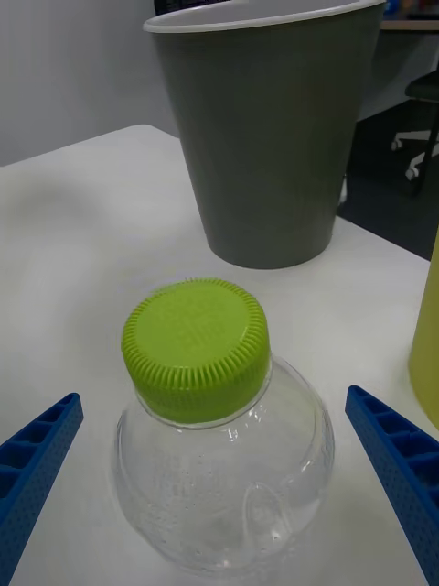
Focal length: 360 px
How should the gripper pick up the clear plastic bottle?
Grip it gently from both sides so the thin plastic doesn't get crushed.

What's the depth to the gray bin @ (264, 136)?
about 29.0 cm

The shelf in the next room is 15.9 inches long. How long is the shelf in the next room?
The shelf in the next room is 15.9 inches long.

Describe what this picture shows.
A clear plastic bottle with a green cap stands on a white table between two blue gripper fingers, with a dark gray cup-shaped container behind it and part of a yellow object at the right.

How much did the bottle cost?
Can't tell from the photo.

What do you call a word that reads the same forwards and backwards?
A palindrome.

